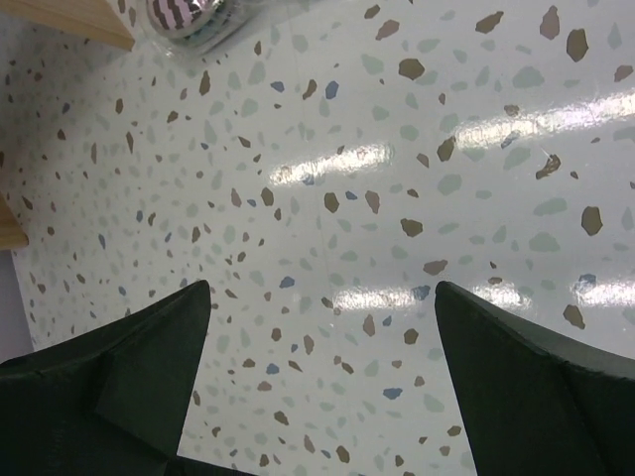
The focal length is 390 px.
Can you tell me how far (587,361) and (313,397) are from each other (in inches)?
14.38

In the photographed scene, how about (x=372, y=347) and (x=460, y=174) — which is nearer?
(x=460, y=174)

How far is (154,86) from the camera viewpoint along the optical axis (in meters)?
0.437

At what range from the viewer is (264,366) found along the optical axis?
42.8 cm

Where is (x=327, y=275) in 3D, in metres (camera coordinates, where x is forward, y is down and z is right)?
(0.373, 0.030, 0.002)

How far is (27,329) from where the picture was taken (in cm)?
68.8

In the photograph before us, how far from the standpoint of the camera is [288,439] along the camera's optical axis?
430mm

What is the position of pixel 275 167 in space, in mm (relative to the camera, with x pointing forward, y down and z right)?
(381, -75, -49)

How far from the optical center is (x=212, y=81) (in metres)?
0.399

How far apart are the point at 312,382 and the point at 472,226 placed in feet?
0.737

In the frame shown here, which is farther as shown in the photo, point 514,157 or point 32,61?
point 32,61

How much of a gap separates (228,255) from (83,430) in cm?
36.1

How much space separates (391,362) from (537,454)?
287 mm

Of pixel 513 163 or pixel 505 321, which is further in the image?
pixel 513 163

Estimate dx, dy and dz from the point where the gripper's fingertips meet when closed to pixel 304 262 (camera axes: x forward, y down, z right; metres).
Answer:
(0.234, 0.000, -0.019)

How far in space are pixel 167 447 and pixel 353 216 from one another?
0.266 meters

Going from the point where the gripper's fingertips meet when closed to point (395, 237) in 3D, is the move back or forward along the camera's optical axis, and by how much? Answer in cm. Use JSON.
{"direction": "forward", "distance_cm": 18.8}

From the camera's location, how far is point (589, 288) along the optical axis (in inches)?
10.89

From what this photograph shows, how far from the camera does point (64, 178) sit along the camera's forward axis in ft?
1.778

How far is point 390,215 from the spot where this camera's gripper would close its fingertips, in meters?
0.199

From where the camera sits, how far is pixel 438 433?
34.8 centimetres

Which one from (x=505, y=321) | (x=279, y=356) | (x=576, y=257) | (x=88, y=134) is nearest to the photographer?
(x=505, y=321)

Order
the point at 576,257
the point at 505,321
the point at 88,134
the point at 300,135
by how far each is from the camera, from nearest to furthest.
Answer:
the point at 505,321 < the point at 576,257 < the point at 300,135 < the point at 88,134

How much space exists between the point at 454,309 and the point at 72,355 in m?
0.105

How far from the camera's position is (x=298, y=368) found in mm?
408

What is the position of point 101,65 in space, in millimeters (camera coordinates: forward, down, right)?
(471, -218, -273)

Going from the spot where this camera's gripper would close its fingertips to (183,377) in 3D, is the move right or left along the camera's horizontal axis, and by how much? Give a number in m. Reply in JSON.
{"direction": "left", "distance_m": 0.043}
